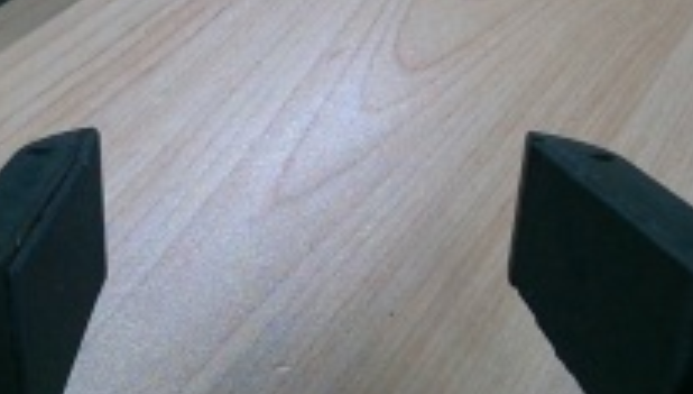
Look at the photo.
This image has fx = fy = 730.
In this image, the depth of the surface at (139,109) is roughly 0.158m.
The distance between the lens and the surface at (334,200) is 0.149m.
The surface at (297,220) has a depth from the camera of 0.146m.
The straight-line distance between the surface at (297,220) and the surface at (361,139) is 0.024m.
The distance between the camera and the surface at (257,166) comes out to 0.152m.
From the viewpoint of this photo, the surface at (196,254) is 0.140m away.
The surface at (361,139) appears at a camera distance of 0.157m.
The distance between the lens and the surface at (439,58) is 0.172m.
